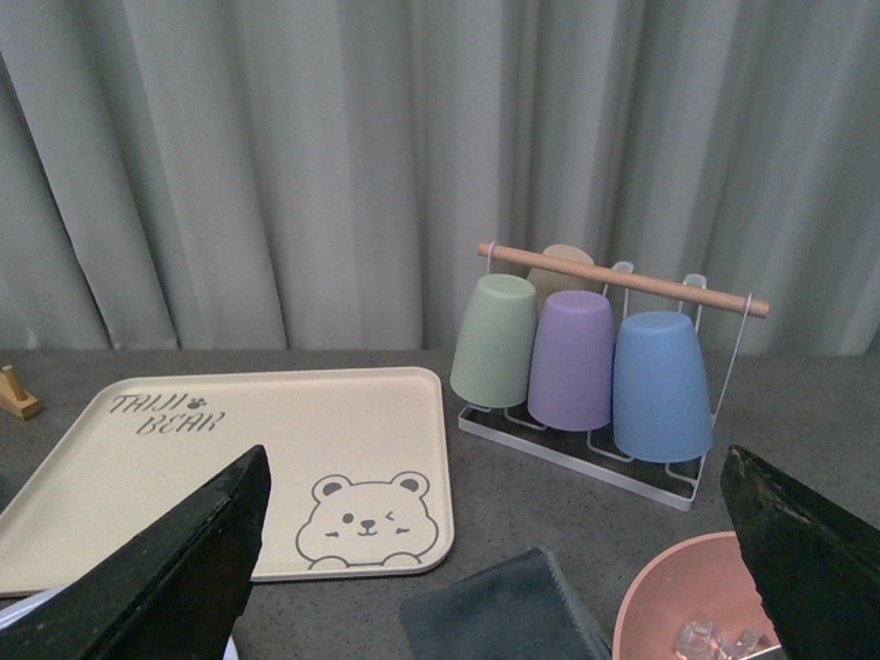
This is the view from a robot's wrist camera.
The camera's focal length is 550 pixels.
the pink bowl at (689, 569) L/R of the fingertips ... right
the pink bowl depth along approach from the fingertips ... 13.7 cm
required vertical end effector shift to the pink bowl, wrist frame ... down 21.4 cm
